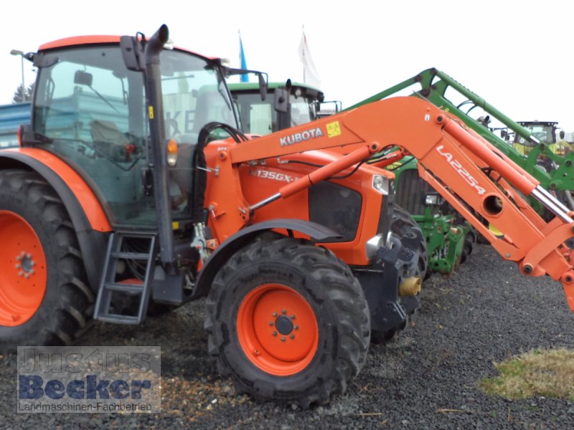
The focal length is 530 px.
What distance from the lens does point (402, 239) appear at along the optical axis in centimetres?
432

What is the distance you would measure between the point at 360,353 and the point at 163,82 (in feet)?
7.55

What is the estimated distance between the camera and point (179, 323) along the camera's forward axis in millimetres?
4738

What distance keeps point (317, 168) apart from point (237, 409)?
1.67 m

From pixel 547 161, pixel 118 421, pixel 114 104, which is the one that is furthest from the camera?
pixel 547 161

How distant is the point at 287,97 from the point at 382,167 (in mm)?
1083

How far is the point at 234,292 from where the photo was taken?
3.29m

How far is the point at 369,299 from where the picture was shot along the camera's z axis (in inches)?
141

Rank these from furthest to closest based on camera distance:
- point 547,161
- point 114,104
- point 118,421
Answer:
point 547,161, point 114,104, point 118,421

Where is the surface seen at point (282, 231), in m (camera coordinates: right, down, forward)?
(-0.03, 0.11, 3.49)

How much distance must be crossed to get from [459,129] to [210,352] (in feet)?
6.86

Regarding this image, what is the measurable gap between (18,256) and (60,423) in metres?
1.57

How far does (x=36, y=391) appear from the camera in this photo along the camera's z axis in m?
3.42

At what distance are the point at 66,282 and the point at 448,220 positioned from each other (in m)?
4.78

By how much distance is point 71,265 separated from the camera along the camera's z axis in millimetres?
3711

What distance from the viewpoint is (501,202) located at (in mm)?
3137

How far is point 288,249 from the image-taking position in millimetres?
3221

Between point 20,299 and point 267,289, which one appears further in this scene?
point 20,299

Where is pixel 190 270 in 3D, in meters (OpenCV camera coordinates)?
(-0.70, 0.40, 3.81)

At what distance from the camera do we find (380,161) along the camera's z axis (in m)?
4.71

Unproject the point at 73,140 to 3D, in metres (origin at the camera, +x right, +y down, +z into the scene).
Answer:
(-1.59, -0.56, 3.93)

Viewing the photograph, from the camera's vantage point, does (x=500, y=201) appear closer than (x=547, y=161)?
Yes

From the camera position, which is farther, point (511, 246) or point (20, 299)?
point (20, 299)
